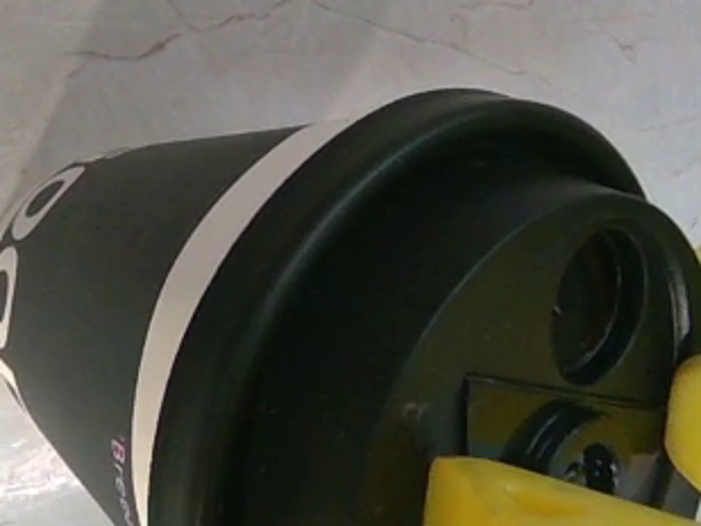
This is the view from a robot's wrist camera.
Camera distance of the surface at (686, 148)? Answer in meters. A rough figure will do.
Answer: Around 0.36 m.
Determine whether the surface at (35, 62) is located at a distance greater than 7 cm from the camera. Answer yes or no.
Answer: Yes.
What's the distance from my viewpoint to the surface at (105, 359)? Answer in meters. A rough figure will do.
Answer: Its depth is about 0.12 m.
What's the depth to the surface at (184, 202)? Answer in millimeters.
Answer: It's 118 mm away.
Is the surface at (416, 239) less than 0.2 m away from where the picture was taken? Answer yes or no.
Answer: Yes.
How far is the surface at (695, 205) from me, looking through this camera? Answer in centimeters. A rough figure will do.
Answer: I'd say 37 cm.
